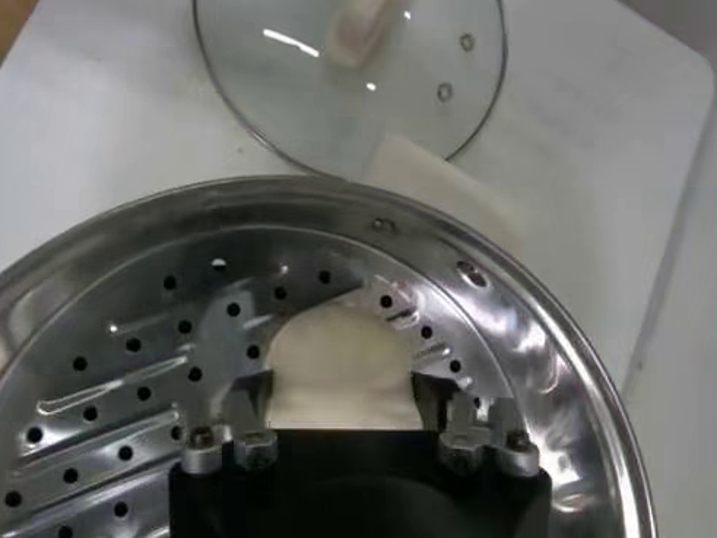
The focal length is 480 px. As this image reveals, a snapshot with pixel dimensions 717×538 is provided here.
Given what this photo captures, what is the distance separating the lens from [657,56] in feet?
1.681

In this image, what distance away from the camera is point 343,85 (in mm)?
410

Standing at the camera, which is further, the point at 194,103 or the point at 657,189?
the point at 657,189

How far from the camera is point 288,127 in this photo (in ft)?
1.285

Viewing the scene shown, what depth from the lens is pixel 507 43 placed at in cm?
45.7

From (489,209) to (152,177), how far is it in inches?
11.45

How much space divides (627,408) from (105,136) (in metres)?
0.514

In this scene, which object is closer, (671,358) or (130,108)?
(130,108)

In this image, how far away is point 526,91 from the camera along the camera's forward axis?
1.518ft

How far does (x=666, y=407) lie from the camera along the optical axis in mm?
433

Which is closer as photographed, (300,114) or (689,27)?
(300,114)

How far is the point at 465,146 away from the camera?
1.438 feet

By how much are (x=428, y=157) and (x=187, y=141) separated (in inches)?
8.04

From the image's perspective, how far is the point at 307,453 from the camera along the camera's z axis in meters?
0.155

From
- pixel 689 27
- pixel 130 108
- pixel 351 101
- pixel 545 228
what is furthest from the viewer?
pixel 689 27

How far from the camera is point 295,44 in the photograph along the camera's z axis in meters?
0.403

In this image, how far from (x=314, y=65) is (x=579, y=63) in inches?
10.44

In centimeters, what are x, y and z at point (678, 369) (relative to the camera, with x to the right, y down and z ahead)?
(27.9, 8.8, 43.9)

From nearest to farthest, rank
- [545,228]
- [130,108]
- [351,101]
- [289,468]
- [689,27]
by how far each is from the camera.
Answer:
[289,468], [130,108], [351,101], [545,228], [689,27]

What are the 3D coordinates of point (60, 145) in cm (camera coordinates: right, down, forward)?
(-22.8, -9.4, 34.7)

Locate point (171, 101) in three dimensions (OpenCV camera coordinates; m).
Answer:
(-0.150, -0.134, 0.371)

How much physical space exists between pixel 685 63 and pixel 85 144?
587 mm

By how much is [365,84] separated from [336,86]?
26mm
